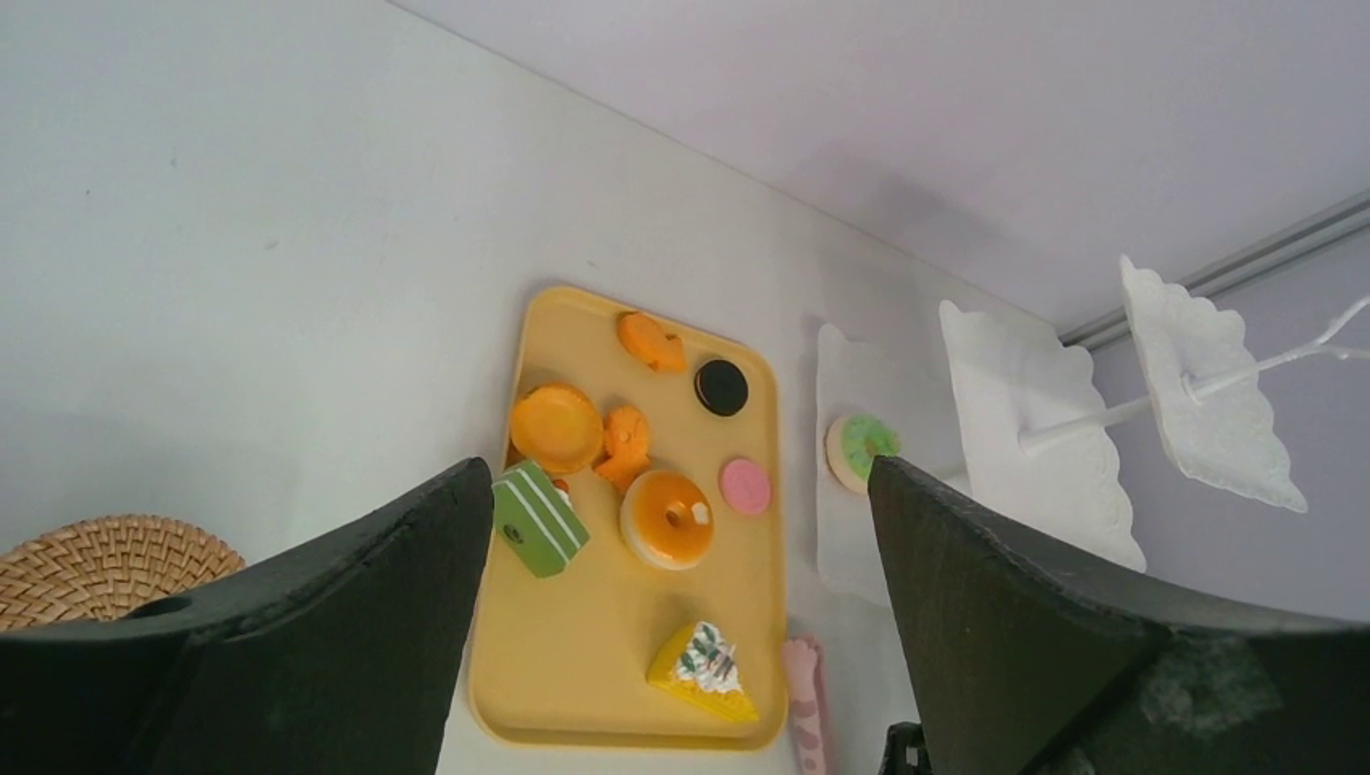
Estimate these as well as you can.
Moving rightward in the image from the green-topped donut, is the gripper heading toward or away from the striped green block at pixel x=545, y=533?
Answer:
away from
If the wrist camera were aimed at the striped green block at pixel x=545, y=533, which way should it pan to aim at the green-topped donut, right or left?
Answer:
right
